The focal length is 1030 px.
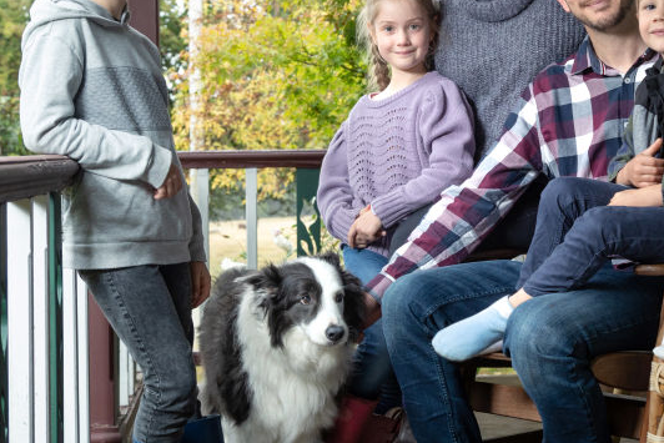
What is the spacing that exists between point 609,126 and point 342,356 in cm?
86

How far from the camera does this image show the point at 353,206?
116 inches

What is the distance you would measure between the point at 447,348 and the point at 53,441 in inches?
34.1

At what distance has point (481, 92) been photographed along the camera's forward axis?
270 centimetres

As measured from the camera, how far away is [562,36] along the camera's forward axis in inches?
103

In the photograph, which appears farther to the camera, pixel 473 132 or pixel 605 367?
pixel 473 132

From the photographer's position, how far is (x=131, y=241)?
2.07m

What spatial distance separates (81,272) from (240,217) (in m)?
14.7

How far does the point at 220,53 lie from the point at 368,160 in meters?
8.32

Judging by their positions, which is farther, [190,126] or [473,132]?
[190,126]

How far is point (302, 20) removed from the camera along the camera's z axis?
35.5ft

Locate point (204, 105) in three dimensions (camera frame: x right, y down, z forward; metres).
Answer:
(-1.45, -1.32, 11.60)

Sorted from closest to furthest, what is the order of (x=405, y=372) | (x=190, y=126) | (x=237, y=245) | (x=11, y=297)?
(x=11, y=297) < (x=405, y=372) < (x=190, y=126) < (x=237, y=245)

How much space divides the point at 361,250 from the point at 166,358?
854 mm

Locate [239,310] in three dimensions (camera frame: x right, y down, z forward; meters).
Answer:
(-0.23, 0.22, 2.58)

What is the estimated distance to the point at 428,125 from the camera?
2.66 metres

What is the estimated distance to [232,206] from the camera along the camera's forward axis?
16.2 m

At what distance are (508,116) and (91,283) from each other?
107cm

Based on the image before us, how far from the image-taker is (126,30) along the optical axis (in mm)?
2156

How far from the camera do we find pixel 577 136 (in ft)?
7.76

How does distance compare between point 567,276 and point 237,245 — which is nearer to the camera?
point 567,276

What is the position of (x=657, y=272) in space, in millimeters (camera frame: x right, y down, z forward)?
(631, 99, 2000)

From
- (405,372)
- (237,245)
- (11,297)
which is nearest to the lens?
(11,297)
